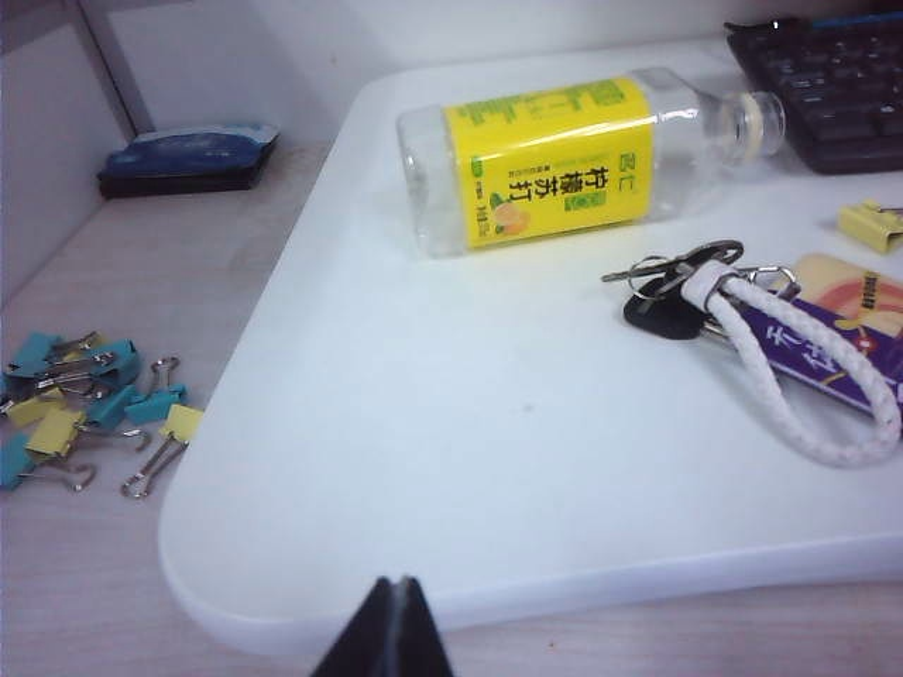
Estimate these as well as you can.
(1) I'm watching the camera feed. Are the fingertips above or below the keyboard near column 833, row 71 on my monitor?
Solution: Below
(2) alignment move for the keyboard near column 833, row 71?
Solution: Right: 20.6 cm; up: 3.8 cm
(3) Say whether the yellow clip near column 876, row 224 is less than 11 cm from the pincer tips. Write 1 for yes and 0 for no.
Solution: 0
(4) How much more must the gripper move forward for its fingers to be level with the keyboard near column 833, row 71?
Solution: 31.2 cm
